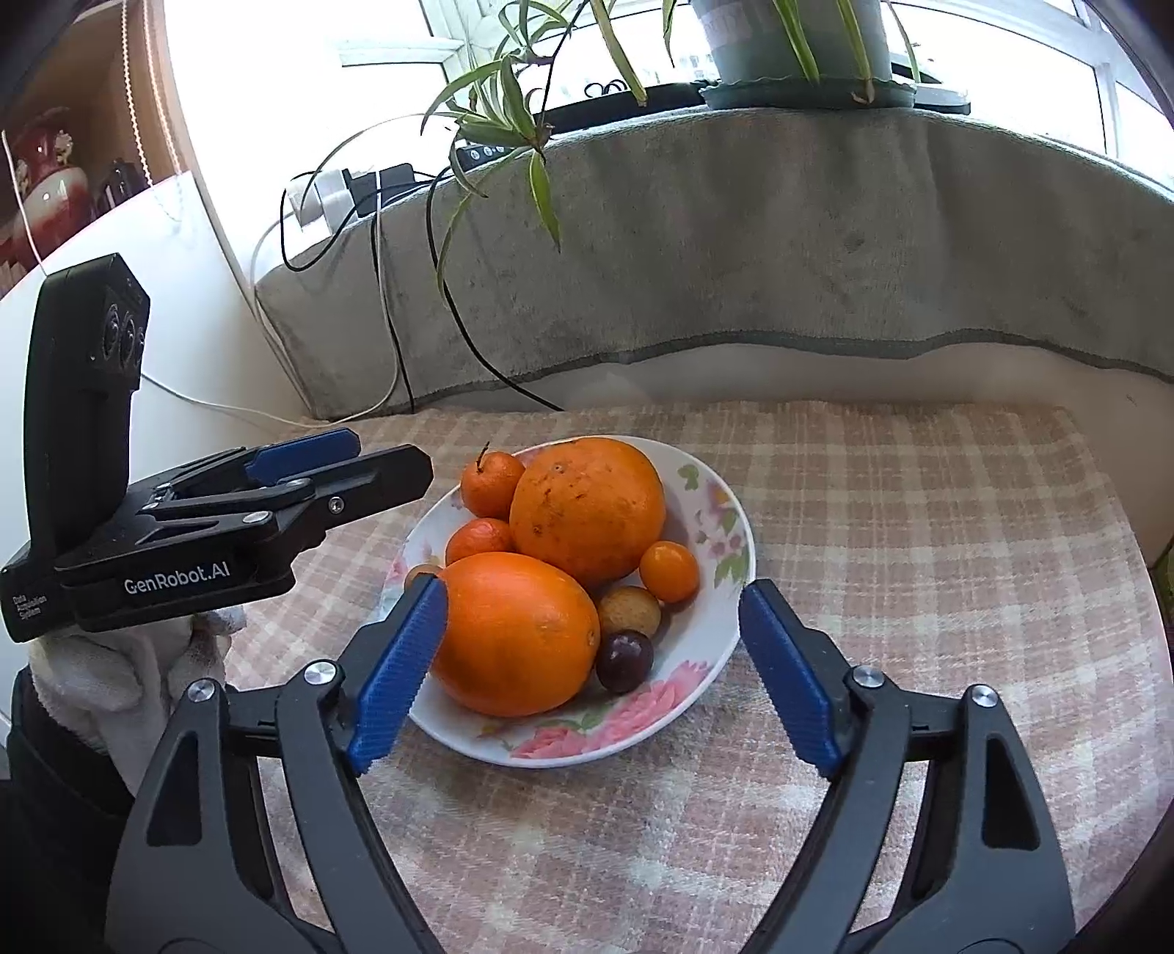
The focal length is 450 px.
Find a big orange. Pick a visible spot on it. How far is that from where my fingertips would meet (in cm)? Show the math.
Where the fingertips would meet: pixel (594, 588), depth ≈ 12.9 cm
Big orange: pixel (587, 505), depth ≈ 17.9 cm
Forward = object depth − fingertip depth = 17.9 − 12.9 = 5.0 cm
Right of the fingertips ≈ -0.2 cm
Down from the fingertips ≈ -2.0 cm
Distance = √(forward² + right² + down²) = √(5.0² + (-0.2)² + (-2.0)²) = 5.4 cm
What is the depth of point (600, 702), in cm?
15.5
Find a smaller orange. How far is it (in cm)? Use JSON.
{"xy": [513, 630], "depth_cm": 14.0}
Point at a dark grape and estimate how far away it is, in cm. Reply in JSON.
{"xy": [624, 660], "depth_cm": 15.5}
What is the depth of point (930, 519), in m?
0.186
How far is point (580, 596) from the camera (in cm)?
15.9
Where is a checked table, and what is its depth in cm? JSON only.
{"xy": [916, 514], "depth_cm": 19.2}
